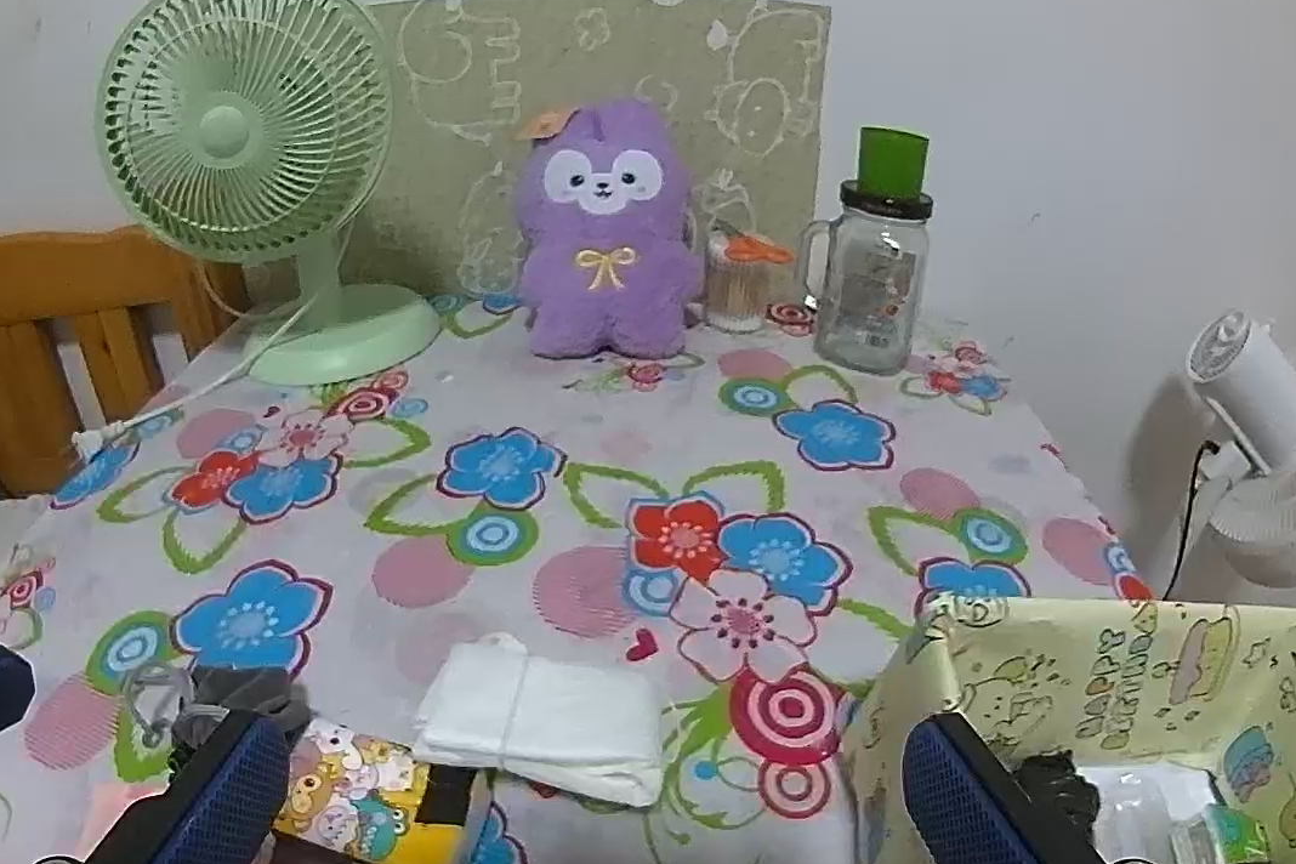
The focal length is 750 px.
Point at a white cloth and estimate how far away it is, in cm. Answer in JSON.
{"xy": [583, 728], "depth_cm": 25.2}
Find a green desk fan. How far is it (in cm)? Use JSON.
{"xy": [245, 94], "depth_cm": 37.6}
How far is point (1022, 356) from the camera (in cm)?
67.1
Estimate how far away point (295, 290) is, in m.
0.697
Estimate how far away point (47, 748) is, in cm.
27.1
